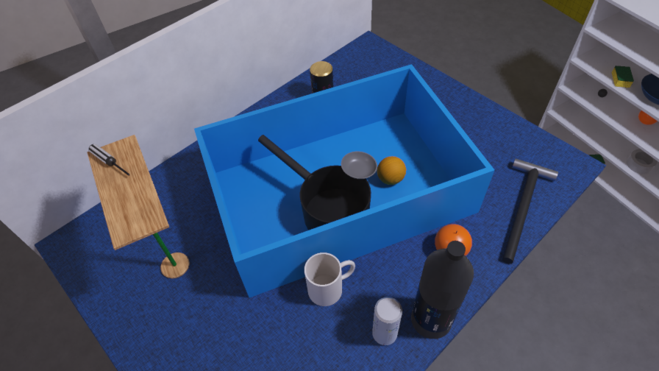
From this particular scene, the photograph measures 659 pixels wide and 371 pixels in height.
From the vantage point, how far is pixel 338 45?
1.601m

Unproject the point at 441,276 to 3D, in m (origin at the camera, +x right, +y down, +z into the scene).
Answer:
(0.193, 0.156, 0.820)

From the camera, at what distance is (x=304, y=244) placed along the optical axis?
997 millimetres

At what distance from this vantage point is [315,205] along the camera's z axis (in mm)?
1223

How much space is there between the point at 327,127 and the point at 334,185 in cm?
19.0

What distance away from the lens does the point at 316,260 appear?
1045mm

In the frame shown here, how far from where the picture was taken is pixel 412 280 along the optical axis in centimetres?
109.6

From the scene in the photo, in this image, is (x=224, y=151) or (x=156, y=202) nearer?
(x=156, y=202)

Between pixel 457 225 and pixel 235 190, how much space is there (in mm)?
575

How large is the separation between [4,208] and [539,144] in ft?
4.442

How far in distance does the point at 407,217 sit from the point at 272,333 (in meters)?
0.392

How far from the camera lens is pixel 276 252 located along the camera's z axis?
982 millimetres

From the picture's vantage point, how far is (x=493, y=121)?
138.8cm

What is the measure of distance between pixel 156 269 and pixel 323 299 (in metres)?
0.416

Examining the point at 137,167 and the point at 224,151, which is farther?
the point at 224,151

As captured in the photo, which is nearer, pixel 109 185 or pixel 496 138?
pixel 109 185

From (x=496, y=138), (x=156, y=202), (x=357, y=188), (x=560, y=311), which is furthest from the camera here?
(x=560, y=311)

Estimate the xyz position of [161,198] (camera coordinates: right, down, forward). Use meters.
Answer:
(-0.446, 0.034, 1.264)

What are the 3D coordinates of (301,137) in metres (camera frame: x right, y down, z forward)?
(-0.079, -0.134, 1.327)

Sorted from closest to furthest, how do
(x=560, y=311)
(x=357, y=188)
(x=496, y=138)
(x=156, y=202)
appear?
(x=156, y=202)
(x=357, y=188)
(x=496, y=138)
(x=560, y=311)

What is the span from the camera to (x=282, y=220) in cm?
120.4

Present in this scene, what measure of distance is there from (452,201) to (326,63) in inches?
22.17

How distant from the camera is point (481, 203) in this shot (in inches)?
45.97
